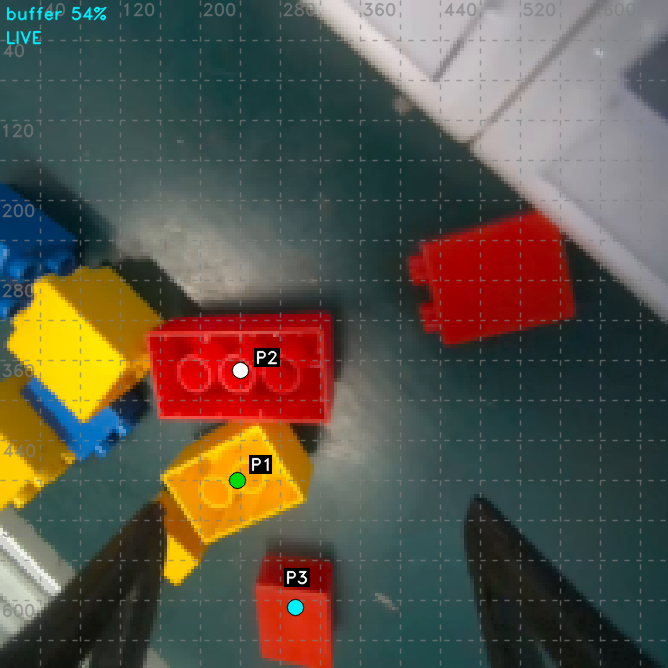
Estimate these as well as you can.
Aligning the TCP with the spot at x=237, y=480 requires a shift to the left.
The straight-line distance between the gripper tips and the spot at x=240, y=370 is 5.5cm.
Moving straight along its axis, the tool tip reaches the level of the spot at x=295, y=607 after 2.8cm.
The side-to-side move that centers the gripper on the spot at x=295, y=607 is 0.3cm to the left.
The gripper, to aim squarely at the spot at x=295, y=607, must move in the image down.
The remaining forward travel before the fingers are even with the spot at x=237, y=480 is 3.9cm.
